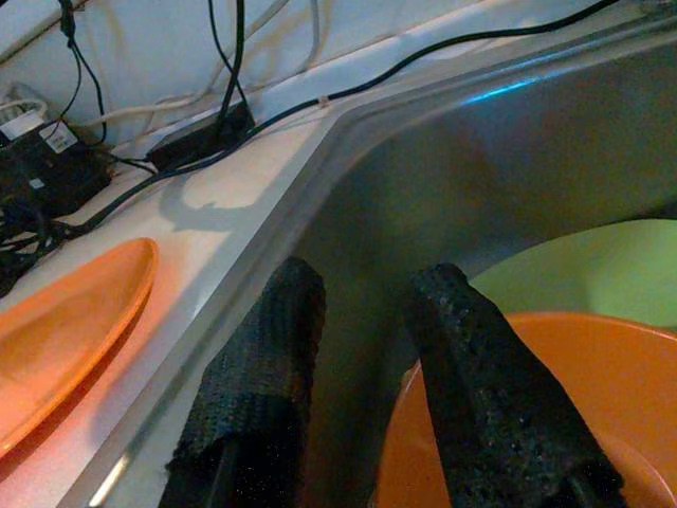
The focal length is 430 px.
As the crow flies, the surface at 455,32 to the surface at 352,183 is 19 cm.
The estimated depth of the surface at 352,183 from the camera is 32 cm.
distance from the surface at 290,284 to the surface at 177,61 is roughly 50 cm
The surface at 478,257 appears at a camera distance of 38 cm.
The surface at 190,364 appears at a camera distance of 21 cm.
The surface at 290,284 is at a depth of 9 cm.
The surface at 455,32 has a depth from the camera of 38 cm.
